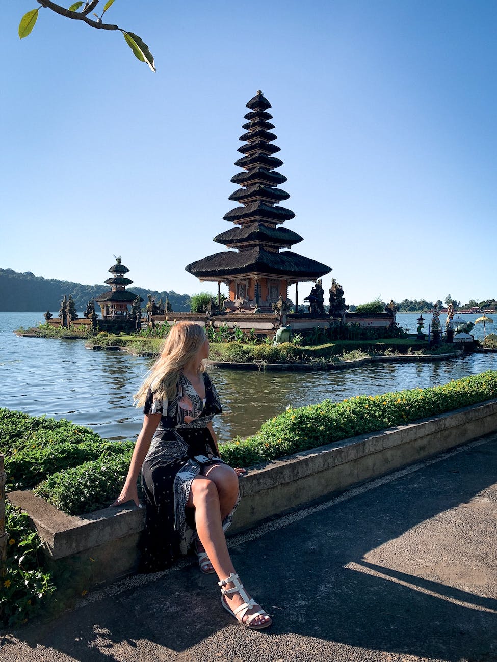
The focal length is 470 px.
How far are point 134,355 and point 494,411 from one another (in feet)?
78.1

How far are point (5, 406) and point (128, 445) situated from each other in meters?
11.0

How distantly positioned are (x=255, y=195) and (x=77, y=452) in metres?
35.3

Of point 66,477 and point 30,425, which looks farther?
point 30,425

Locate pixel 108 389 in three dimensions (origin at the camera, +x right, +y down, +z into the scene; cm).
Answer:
(-501, 209, 1662)

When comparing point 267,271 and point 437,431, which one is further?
point 267,271

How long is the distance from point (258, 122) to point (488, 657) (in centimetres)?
4197

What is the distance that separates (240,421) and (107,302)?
1633 inches

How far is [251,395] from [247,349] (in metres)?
8.06

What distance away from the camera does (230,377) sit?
774 inches

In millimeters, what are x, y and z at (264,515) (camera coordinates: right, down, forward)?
(141, 1654, 4164)

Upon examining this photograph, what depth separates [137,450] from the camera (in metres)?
3.34

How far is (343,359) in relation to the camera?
24.2 metres

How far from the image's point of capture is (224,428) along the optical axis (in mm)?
10773

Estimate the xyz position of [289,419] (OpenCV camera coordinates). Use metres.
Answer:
(0.46, 0.99, 5.23)

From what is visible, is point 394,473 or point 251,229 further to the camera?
point 251,229

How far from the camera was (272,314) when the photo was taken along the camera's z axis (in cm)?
2750

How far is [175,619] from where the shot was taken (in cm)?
279

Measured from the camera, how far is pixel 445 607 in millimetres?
2904

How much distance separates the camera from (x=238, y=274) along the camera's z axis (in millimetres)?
34844

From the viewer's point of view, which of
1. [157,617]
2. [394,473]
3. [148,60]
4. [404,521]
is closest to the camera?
[148,60]

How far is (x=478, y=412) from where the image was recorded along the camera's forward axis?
23.1 ft

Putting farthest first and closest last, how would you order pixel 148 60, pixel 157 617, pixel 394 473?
pixel 394 473
pixel 157 617
pixel 148 60
